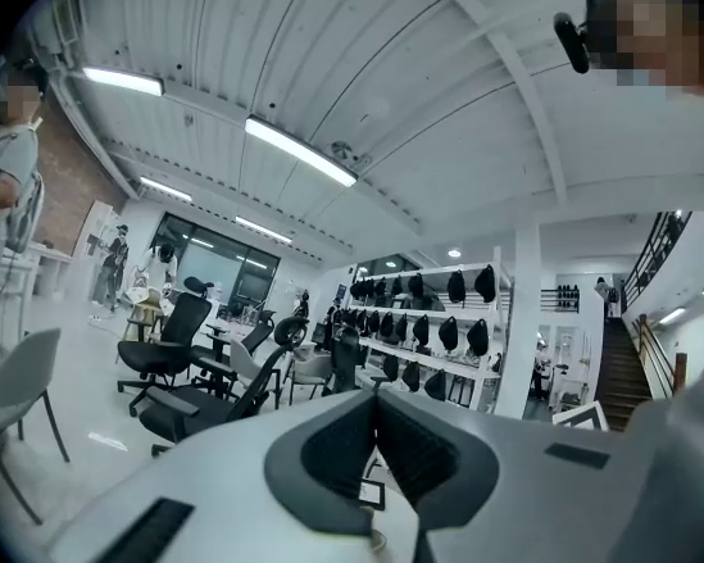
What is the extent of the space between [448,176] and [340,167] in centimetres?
114.1

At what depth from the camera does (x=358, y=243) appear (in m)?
4.08

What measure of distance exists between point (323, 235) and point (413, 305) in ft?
9.04

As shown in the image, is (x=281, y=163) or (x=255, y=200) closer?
(x=281, y=163)

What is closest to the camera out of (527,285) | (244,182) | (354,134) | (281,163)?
(527,285)

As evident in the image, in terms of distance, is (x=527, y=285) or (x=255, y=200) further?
(x=255, y=200)

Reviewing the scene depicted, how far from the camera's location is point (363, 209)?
289.0cm

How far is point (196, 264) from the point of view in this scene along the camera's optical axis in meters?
4.02

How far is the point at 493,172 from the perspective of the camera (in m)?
1.53

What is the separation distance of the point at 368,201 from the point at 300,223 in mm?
1872

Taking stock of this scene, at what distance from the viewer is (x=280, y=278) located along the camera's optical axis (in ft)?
15.29

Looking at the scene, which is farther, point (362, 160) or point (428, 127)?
point (362, 160)

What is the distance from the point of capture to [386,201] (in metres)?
2.48

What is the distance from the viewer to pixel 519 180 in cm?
144.6

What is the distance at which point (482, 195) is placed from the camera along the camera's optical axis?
185.6cm

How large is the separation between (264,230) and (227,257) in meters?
1.44

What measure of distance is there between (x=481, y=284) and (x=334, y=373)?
1.54 metres

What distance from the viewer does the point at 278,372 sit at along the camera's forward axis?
1.53 metres

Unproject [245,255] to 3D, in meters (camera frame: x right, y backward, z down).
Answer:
(-2.618, -4.504, -0.652)

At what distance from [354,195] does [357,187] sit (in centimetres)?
38.3

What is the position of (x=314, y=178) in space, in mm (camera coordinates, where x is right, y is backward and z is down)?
(-520, -2497, -1402)

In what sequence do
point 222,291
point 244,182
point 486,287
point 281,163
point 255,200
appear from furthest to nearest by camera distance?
point 222,291, point 255,200, point 244,182, point 281,163, point 486,287

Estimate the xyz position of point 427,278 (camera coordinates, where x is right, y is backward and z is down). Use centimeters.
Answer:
(79.7, -194.8, -3.4)
